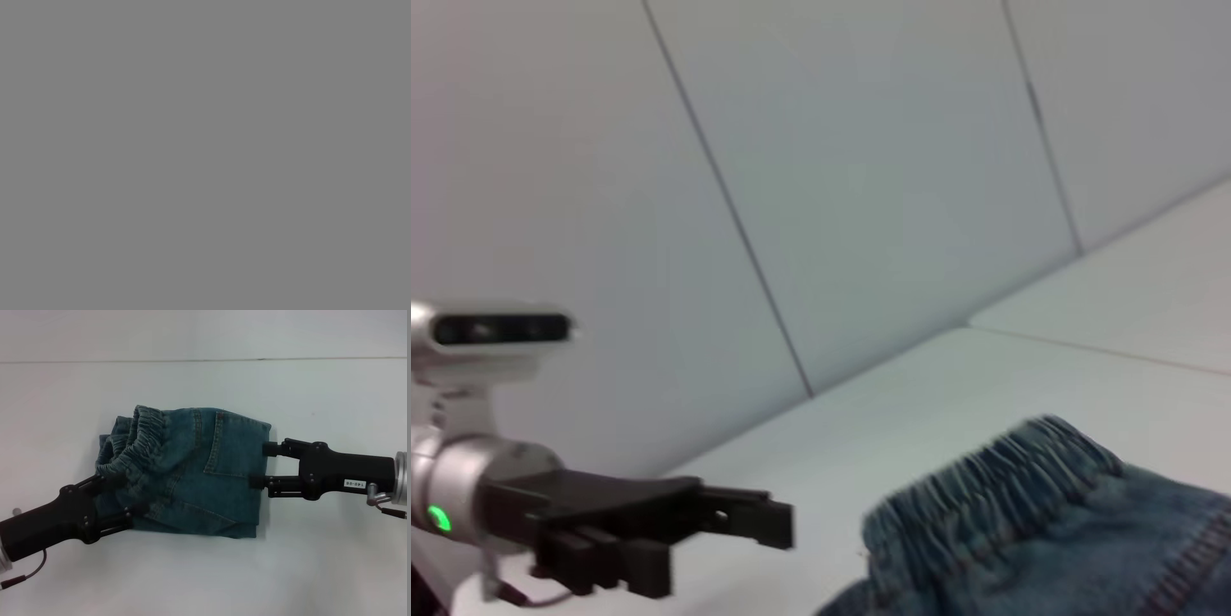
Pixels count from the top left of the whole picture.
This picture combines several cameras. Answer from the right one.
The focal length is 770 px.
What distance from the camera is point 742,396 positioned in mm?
841

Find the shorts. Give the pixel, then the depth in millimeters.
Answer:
(1039, 520), 373 millimeters

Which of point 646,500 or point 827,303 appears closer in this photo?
point 646,500

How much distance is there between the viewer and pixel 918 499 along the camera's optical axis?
1.272 ft

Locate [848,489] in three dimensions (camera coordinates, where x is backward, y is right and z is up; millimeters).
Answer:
(-619, 15, -143)

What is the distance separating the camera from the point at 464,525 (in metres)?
0.409

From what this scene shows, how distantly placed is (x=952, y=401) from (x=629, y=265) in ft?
1.134

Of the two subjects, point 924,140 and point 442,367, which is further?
point 924,140

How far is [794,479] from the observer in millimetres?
678

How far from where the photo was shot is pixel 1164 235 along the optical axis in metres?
0.926

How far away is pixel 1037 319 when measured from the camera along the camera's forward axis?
32.65 inches

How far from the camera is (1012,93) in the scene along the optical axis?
0.909 meters

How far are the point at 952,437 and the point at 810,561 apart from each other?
0.539 feet

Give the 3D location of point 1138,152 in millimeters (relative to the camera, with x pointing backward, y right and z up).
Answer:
(-985, 390, 198)

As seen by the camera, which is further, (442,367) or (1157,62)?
(1157,62)

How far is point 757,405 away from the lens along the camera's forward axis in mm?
849

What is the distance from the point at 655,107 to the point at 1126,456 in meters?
0.534

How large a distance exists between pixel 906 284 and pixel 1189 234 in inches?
12.93
